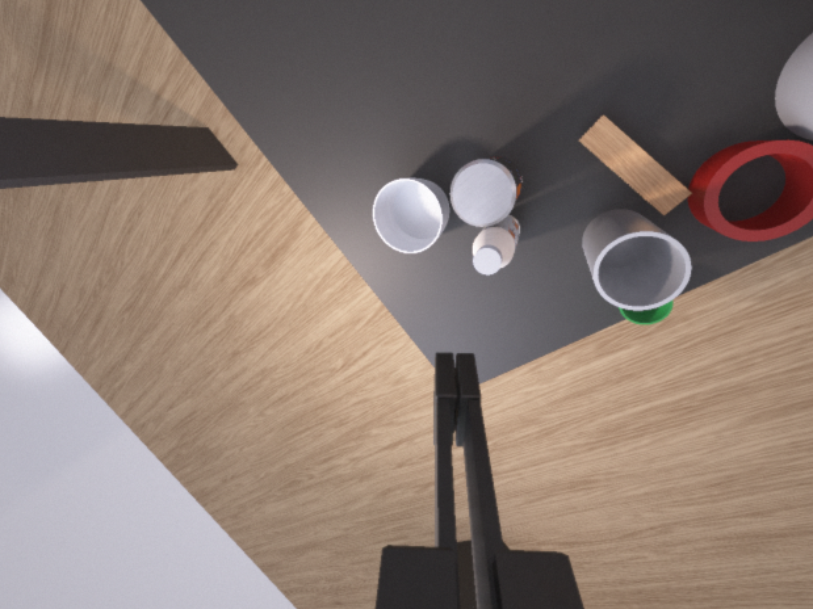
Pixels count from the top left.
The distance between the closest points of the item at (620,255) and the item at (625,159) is 1.5cm.
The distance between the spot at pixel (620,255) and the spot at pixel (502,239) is 18.3cm.
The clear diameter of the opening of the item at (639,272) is 7.4cm.
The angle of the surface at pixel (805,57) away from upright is 4°.
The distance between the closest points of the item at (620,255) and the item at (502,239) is 8.2cm.
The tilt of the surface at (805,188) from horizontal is 90°.
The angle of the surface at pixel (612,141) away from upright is 90°.
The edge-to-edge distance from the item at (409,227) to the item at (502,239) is 5.3cm.
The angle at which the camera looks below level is 56°.
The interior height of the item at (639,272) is 12.1cm.
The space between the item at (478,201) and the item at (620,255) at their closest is 9.8cm.
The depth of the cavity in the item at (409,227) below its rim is 5.6cm.
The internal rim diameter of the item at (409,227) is 9.9cm.
